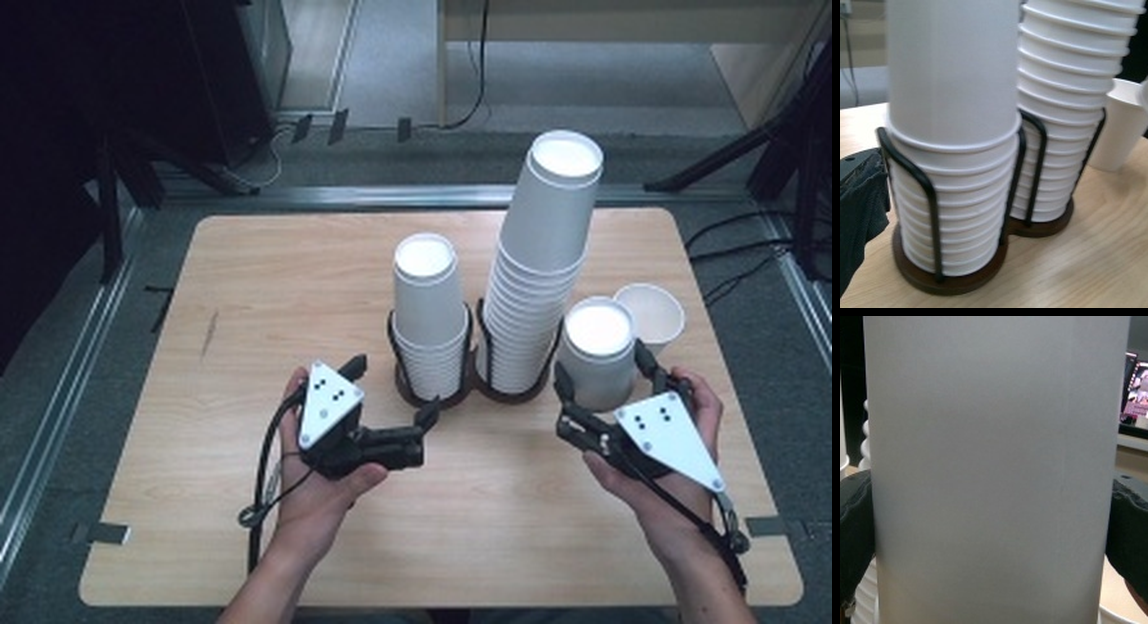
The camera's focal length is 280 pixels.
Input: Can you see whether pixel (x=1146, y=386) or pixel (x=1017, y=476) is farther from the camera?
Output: pixel (x=1146, y=386)
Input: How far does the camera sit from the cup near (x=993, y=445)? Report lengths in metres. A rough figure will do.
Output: ~0.06 m
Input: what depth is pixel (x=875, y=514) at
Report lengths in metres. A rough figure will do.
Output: ~0.08 m
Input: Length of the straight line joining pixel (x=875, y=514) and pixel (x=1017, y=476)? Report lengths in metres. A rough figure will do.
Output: ~0.04 m
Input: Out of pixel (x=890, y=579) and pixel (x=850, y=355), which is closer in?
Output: pixel (x=890, y=579)
